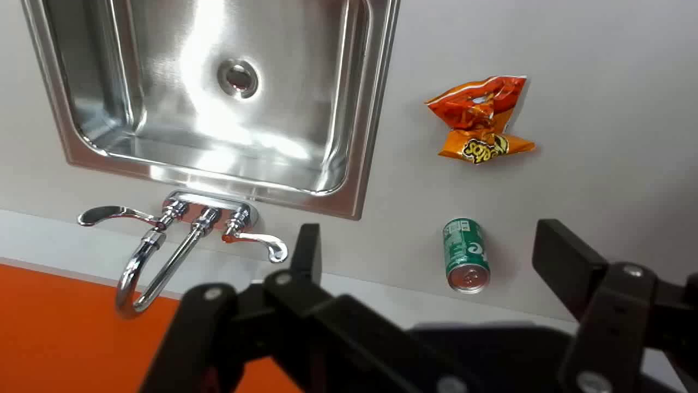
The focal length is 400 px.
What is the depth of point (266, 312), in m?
0.106
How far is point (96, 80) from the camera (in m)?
0.622
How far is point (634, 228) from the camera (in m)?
0.560
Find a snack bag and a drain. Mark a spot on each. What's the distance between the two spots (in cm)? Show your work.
Snack bag: at (473, 107), depth ≈ 45.4 cm
Drain: at (236, 72), depth ≈ 63.6 cm
Offset in the image plane ≈ 33.7 cm
Depth offset = 63.6 - 45.4 = 18.2 cm
Straight-line distance = sqrt(offset in the image plane^2 + depth offset^2) = sqrt(33.7^2 + 18.2^2) = 38.3 cm
